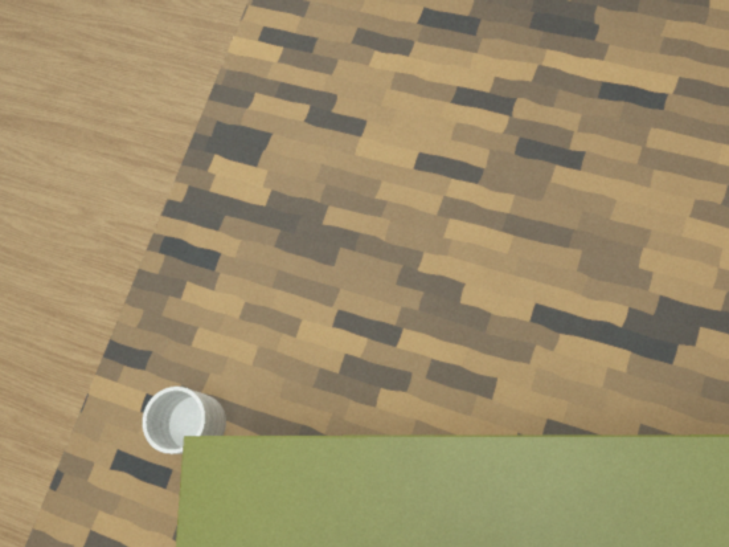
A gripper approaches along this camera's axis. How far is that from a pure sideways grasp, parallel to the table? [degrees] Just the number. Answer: 70
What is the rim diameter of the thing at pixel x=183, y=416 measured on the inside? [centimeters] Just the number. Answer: 2.7
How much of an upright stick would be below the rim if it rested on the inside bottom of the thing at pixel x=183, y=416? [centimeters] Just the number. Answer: 2.2
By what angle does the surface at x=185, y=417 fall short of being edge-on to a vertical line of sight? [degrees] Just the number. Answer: 90
